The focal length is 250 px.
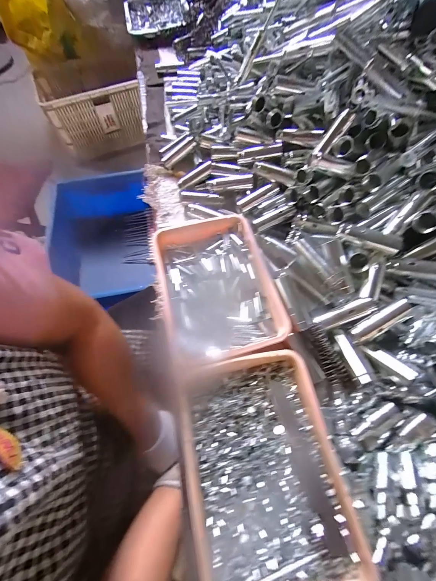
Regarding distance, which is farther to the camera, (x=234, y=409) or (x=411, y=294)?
(x=411, y=294)

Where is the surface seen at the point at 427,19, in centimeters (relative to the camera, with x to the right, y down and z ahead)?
(25.0, -32.3, 29.2)

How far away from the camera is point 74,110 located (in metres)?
1.176

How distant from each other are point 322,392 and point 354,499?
97 millimetres

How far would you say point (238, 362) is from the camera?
275 mm

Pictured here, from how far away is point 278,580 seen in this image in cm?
20.7

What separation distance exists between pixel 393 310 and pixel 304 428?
166 mm

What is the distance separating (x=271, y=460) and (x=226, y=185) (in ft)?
1.252

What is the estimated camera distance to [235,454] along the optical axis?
0.249 m

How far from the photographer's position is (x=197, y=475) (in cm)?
24.6

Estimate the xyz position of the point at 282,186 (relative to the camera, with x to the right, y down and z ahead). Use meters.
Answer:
(0.103, -0.164, 0.389)

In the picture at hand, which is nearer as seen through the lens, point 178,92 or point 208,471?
point 208,471

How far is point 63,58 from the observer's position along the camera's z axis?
1299mm

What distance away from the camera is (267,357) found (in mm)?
273

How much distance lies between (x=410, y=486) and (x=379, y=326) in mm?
149

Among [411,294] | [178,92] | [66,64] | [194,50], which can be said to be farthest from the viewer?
[66,64]

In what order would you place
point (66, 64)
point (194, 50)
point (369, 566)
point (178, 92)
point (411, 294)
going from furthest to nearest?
point (66, 64)
point (194, 50)
point (178, 92)
point (411, 294)
point (369, 566)

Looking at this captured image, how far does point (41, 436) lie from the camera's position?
19.7 centimetres

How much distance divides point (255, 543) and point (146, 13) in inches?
49.88

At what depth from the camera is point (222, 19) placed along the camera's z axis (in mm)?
610

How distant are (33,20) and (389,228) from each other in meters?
1.931

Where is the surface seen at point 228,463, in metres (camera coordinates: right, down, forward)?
(0.010, 0.175, 0.247)

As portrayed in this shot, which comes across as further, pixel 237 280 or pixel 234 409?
pixel 237 280
